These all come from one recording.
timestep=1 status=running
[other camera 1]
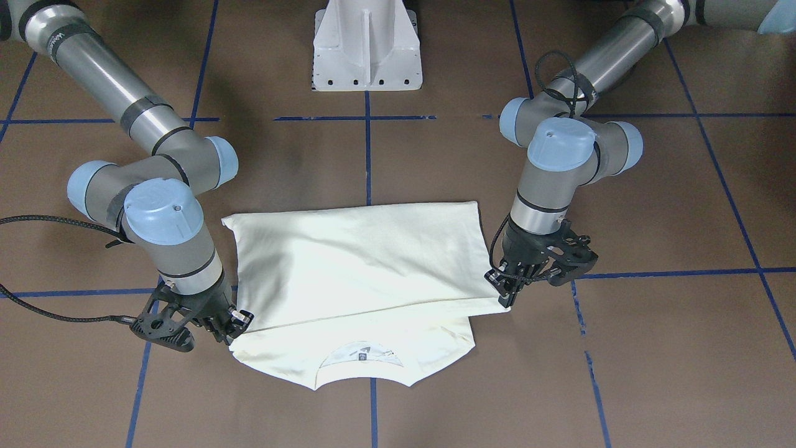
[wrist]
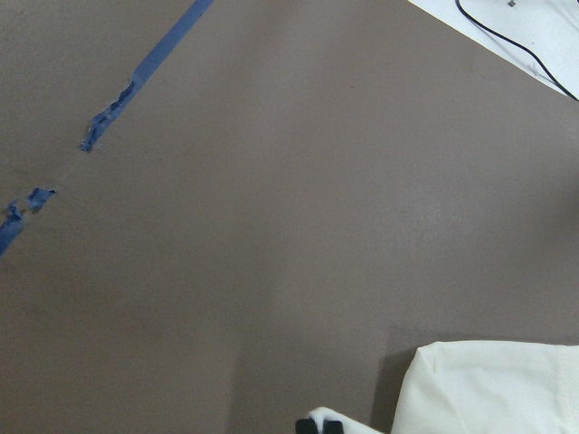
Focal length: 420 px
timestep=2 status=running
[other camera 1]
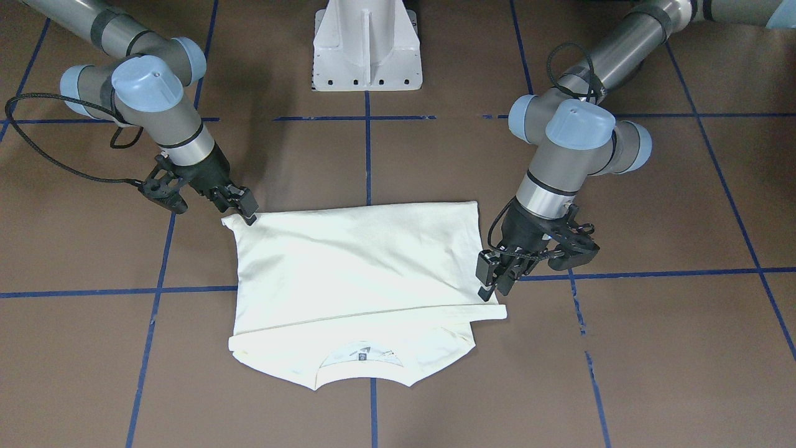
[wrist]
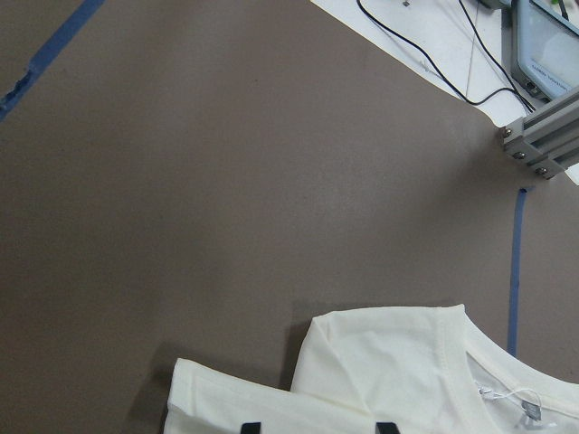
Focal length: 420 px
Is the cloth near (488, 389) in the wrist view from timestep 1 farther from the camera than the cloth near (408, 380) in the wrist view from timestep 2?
no
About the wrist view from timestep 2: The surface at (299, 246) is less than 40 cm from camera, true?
yes
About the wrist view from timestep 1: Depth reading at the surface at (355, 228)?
approximately 26.2 cm
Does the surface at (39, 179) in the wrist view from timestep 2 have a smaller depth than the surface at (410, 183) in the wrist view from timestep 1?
yes
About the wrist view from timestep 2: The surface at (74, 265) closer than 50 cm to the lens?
yes
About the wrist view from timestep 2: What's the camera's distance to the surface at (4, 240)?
approximately 21.4 cm
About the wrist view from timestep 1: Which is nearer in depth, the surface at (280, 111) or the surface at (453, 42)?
the surface at (280, 111)
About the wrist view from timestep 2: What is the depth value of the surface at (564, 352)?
approximately 36.8 cm
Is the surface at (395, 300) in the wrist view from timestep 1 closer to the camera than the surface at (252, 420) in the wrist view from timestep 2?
no
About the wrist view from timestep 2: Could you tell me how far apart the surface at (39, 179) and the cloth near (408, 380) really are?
approximately 26.2 cm
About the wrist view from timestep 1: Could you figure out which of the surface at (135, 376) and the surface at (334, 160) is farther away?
the surface at (334, 160)
